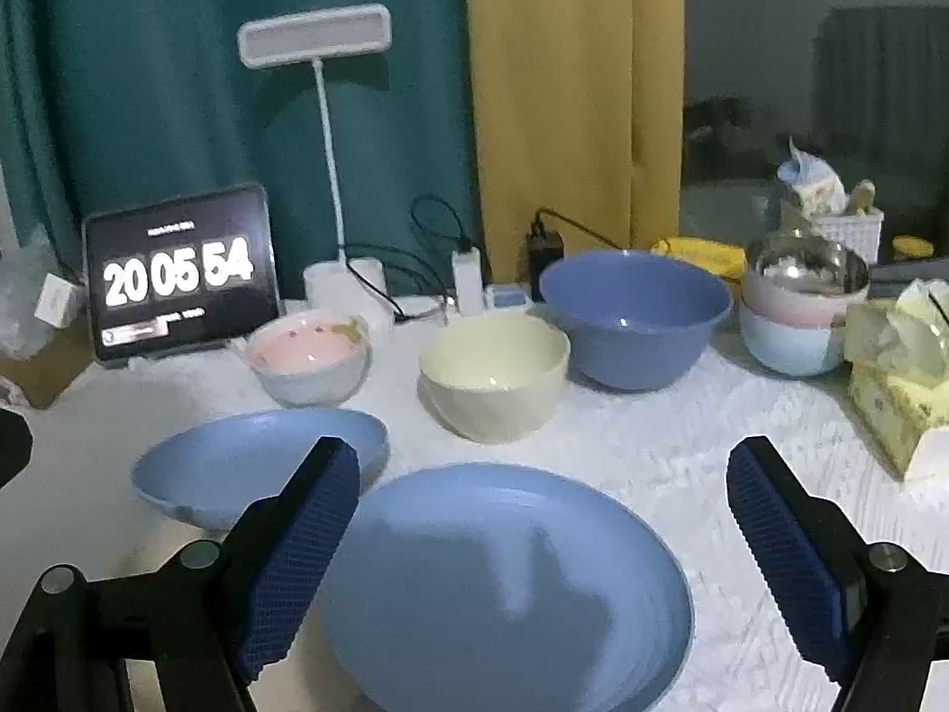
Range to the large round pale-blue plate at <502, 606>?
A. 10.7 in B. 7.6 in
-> A
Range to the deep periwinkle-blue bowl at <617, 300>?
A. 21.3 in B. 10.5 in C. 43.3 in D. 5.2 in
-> A
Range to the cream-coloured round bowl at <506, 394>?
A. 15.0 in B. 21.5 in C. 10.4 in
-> A
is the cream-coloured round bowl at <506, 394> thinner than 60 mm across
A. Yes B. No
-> B
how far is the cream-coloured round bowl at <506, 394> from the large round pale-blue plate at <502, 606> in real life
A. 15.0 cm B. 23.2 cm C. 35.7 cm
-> A
